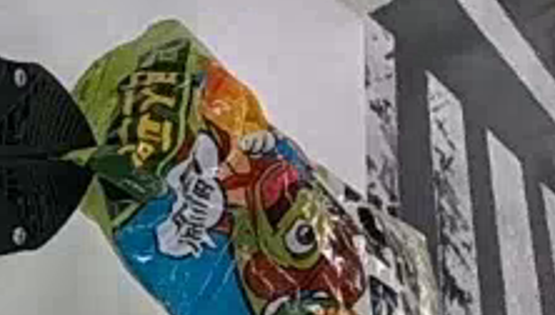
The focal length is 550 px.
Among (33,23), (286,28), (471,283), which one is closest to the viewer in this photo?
(33,23)

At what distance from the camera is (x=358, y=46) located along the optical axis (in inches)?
26.26

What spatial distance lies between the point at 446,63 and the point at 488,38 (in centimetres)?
97.0

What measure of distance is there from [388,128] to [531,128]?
2.246 meters

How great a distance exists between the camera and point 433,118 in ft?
8.965

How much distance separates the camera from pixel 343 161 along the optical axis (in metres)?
0.571

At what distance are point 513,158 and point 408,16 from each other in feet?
4.348

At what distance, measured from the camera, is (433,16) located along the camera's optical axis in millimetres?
3106

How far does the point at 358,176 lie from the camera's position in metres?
0.588

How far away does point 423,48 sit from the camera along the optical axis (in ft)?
9.350

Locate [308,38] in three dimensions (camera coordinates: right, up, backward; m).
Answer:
(0.033, 0.128, -0.584)

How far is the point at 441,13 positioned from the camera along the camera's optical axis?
3222mm

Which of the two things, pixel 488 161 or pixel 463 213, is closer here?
pixel 463 213

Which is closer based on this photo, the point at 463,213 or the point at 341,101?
the point at 341,101

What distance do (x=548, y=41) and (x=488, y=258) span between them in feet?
11.382

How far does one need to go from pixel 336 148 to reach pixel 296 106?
2.71 inches

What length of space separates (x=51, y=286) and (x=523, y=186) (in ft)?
12.131

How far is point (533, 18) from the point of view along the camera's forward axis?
16.782 ft

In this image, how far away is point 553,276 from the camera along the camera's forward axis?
11.746ft

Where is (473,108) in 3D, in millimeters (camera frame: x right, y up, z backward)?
(1138, 284, -3199)

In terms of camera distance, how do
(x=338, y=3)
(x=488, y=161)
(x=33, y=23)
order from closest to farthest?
1. (x=33, y=23)
2. (x=338, y=3)
3. (x=488, y=161)

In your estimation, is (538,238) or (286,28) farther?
(538,238)

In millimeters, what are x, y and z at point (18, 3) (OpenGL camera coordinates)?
(-163, 97, -334)
